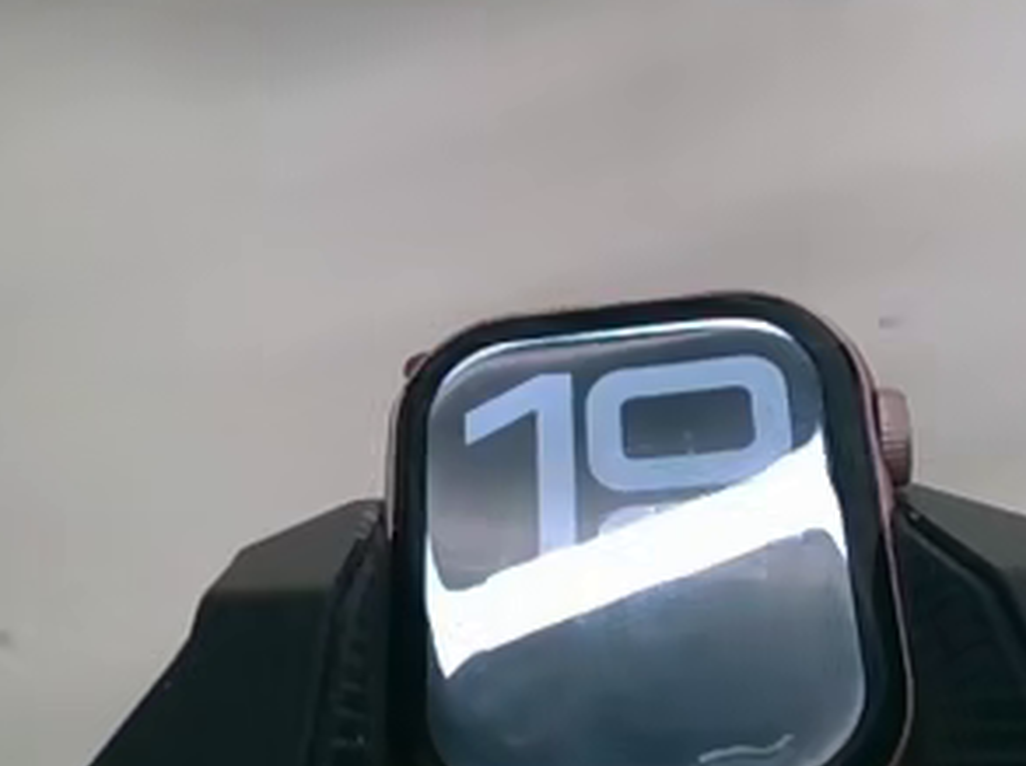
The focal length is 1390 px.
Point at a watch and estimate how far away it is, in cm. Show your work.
Pixel: (646, 575)
Edge pixels: (397, 580), (894, 580)
Apparent size = 894 - 397 = 497 px
True size ~ 3.1 cm
Distance = focal length * true size / apparent size = 1390 * 3.1 / 497 = 8.7 cm
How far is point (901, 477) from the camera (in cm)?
10.3
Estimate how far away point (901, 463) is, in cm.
10.2
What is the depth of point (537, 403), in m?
0.095
